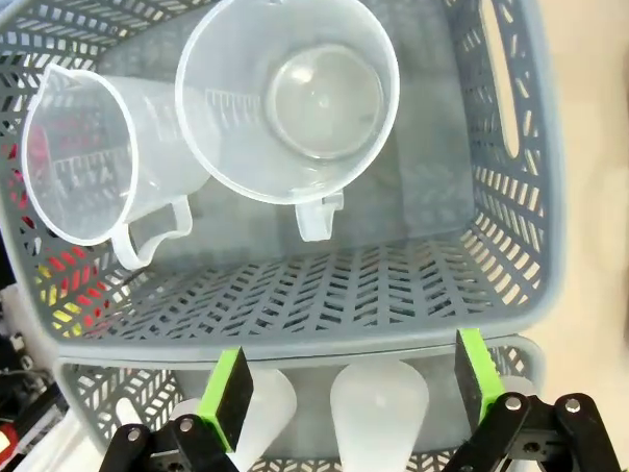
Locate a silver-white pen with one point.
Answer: I don't see any silver-white pen in this image.
Do you have the grey basket in sight? Reply YES or NO.
Answer: YES.
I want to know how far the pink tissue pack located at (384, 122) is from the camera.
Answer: This photo doesn't show any pink tissue pack.
So how far away from us is the spot at (179, 151) in this picture?
Answer: It's 21.2 centimeters away.
